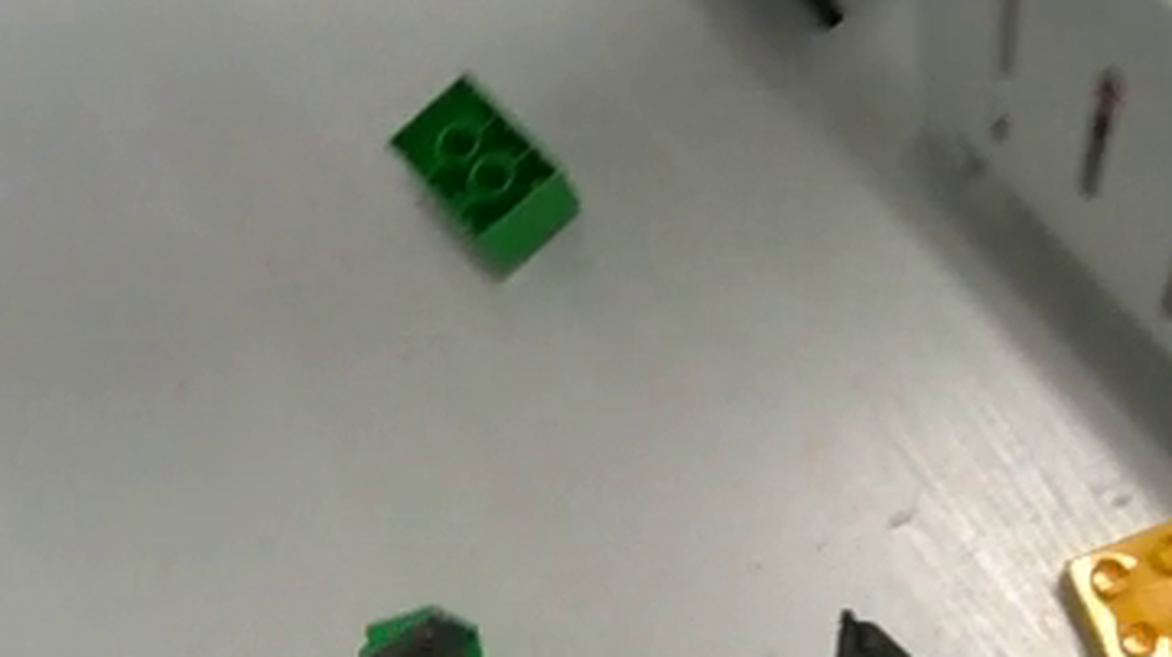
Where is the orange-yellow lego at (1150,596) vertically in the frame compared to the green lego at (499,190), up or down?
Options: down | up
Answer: down
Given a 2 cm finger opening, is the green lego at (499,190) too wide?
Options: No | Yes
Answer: Yes
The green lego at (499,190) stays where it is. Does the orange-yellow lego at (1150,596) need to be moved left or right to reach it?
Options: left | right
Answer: left
